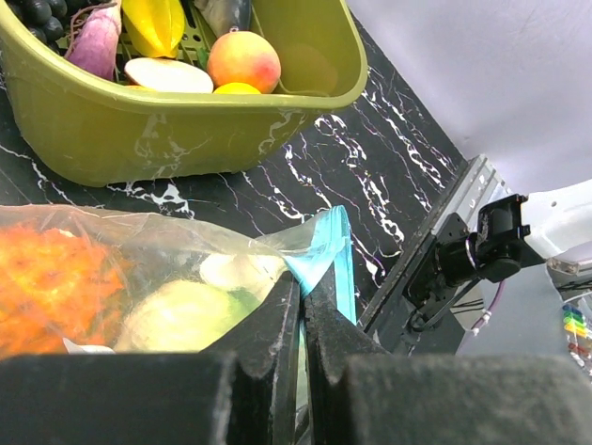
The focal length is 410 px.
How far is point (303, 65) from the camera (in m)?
0.417
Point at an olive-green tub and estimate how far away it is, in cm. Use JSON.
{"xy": [110, 134], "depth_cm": 26.4}
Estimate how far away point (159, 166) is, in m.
0.339
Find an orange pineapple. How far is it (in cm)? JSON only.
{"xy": [33, 282], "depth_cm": 23.3}
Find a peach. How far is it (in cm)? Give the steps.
Pixel: (242, 56)
Edge pixels: (209, 55), (280, 66)
Size in pixels = √((280 - 209)² + (66 - 55)²) = 72 px
Real size ≈ 7.0 cm
Distance from the camera = focal length × real size / size in pixels = 410 × 7.0 / 72 = 39.9 cm
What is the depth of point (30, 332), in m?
0.228
